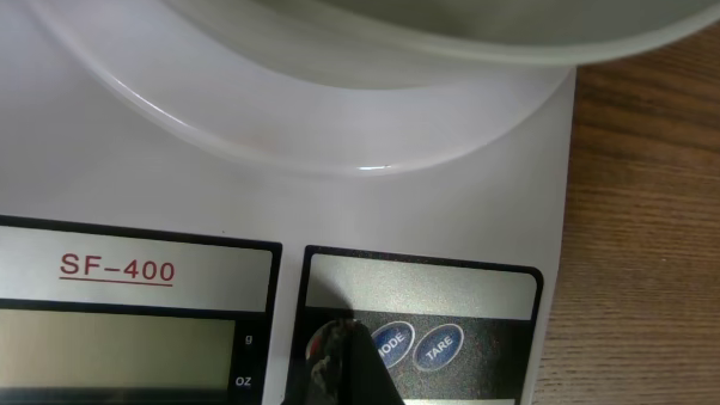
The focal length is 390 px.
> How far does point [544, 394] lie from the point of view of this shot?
In this image, the depth of point [544, 394] is roughly 5.3 inches.
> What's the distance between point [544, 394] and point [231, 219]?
From point [544, 394] to point [231, 219] it is 4.8 inches.
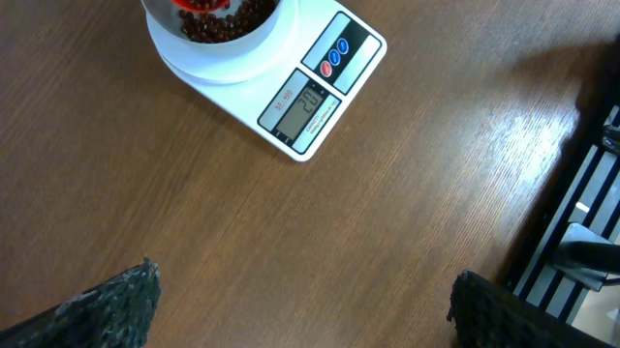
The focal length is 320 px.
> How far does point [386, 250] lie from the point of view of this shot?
In this image, the depth of point [386, 250] is roughly 12.3 inches.
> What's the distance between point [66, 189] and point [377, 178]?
From point [66, 189] to point [377, 178] it is 12.4 inches.
